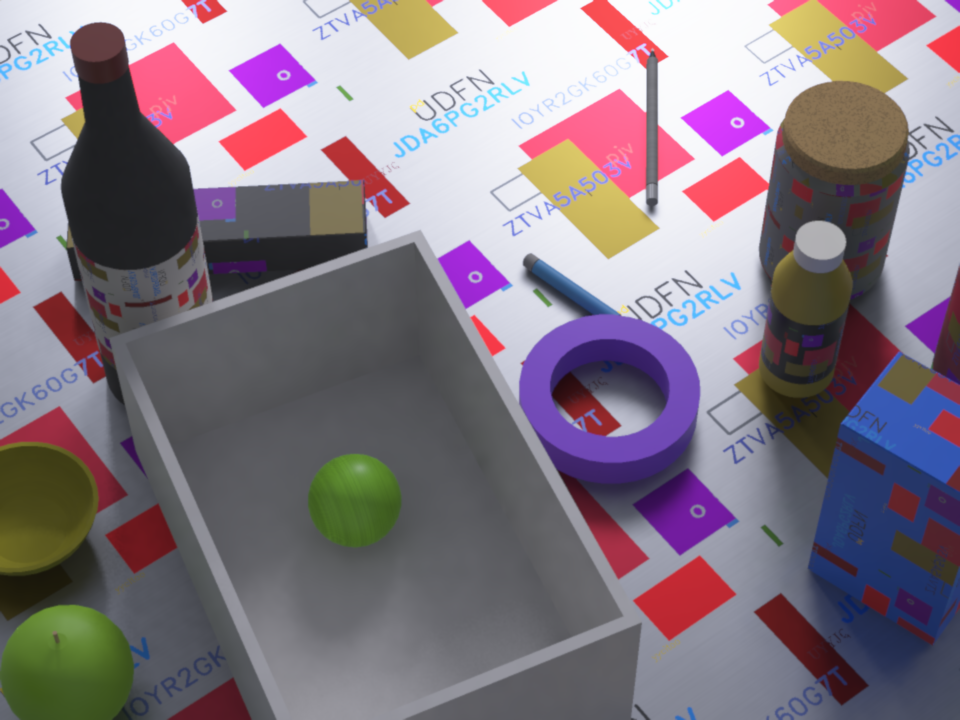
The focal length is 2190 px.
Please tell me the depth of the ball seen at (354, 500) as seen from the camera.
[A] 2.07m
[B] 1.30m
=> B
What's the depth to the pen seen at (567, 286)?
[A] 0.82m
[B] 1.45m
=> B
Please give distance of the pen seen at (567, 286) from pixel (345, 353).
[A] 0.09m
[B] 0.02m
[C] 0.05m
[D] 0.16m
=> D
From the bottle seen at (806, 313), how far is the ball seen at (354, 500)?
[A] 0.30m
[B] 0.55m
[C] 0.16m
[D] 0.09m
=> A
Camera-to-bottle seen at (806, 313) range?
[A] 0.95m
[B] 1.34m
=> B
